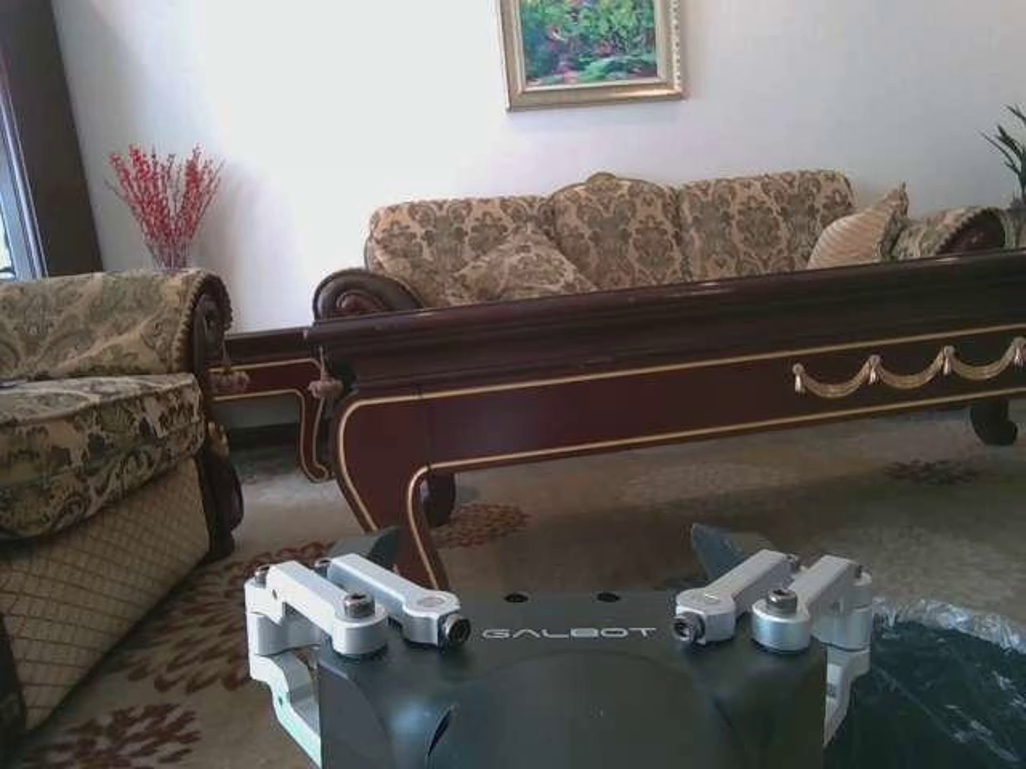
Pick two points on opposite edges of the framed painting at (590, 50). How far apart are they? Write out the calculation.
Actual size: about 78.5 cm
Edges: (503, 55), (678, 46)
Size in the image = sqrt((678 - 503)^2 + (55 - 46)^2) = 175 px
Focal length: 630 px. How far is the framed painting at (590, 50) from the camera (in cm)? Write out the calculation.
Depth = focal length * actual size / size in the image = 630 * 78.5 / 175 = 282.6 cm
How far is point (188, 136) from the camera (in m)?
2.662
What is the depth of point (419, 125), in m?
2.757
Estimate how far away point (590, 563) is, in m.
1.230
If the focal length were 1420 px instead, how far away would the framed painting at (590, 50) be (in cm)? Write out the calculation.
Depth = focal length * actual size / size in the image = 1420 * 78.5 / 175 = 637.0 cm
